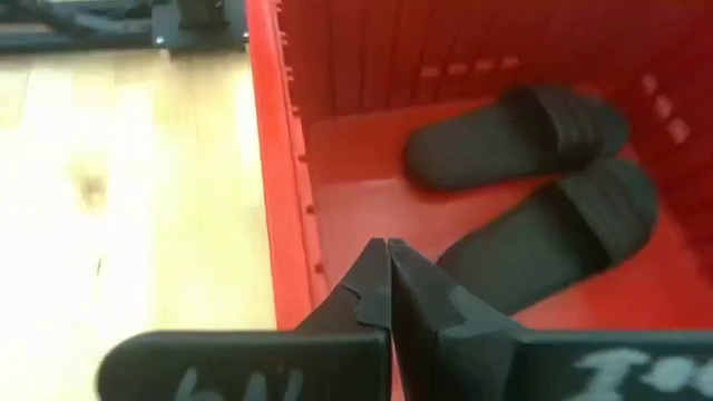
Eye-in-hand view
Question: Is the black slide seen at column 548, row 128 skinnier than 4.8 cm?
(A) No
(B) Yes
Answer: A

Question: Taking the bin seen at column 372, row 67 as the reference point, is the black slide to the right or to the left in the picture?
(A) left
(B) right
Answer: B

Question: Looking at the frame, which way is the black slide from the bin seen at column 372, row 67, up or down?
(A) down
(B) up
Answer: A

